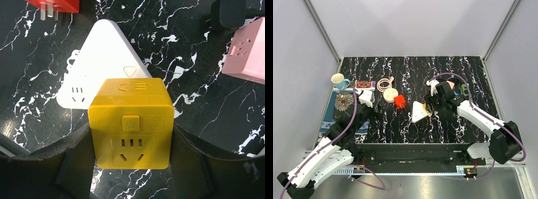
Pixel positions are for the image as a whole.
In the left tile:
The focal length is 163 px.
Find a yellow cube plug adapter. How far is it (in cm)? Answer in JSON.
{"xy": [131, 124], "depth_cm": 10.9}
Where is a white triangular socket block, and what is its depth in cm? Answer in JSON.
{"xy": [106, 62], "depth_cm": 20.2}
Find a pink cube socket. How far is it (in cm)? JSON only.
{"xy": [248, 53], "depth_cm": 17.1}
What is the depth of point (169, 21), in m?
0.225
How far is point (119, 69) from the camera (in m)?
0.203
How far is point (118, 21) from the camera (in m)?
0.233
